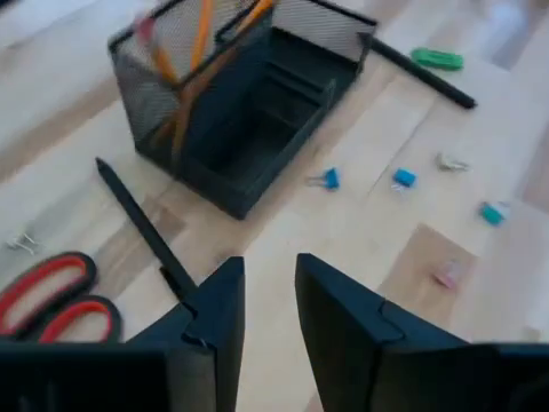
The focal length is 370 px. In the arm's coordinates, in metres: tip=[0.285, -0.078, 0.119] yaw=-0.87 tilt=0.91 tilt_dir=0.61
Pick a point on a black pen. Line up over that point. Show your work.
Black pen: pixel (142, 224)
Going straight down, the gripper lands at: (230, 358)
Error right in the image ≈ -0.063 m
Error up in the image ≈ 0.086 m
Image right, in the arm's axes = (cos(yaw), sin(yaw)) = (cos(-0.87), sin(-0.87)) = (0.645, -0.764)
Image up, in the arm's axes = (-sin(yaw), cos(yaw)) = (0.764, 0.645)
Move = error right × image right + error up × image up = -0.063 × (0.645, -0.764) + 0.086 × (0.764, 0.645) = (0.025, 0.104) m
Goal = tip + move = (0.285, -0.078) + (0.025, 0.104) = (0.310, 0.026) m
Distance to move = √(0.025² + 0.104²) = 0.107 m
Lined up to begin with (within 0.02 m)? 0.107 ≥ 0.02, so no
